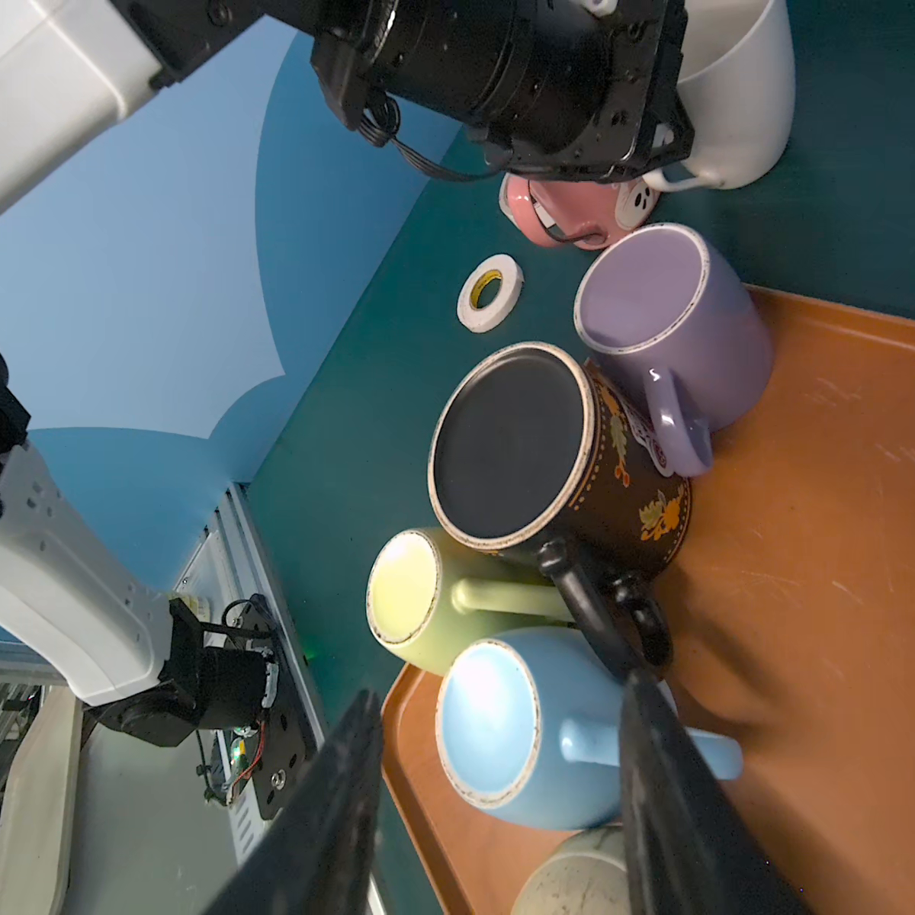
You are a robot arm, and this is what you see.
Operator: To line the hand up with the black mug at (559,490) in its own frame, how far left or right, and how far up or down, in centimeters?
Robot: Aligning the claw with the black mug at (559,490) in the gripper's frame takes 3.6 cm to the right and 3.5 cm down.
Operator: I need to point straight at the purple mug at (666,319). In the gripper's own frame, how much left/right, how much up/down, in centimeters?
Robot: Move 9.3 cm to the right and 2.0 cm up.
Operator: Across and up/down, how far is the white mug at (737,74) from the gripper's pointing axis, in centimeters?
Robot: The sideways and vertical offset from the gripper's axis to the white mug at (737,74) is 14.2 cm to the right and 12.4 cm up.
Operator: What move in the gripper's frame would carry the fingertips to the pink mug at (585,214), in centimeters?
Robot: The TCP reaches the pink mug at (585,214) after a tool-frame translation of 7.8 cm to the right, 5.1 cm up and 33.5 cm forward.
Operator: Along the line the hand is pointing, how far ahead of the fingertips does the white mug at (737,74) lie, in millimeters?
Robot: Around 269 mm to go.
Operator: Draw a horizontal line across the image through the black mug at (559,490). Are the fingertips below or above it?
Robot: In the image, the fingertips are below the black mug at (559,490).
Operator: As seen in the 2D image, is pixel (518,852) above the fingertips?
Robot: No.
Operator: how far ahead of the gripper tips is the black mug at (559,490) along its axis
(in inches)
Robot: It's 5.0 in.
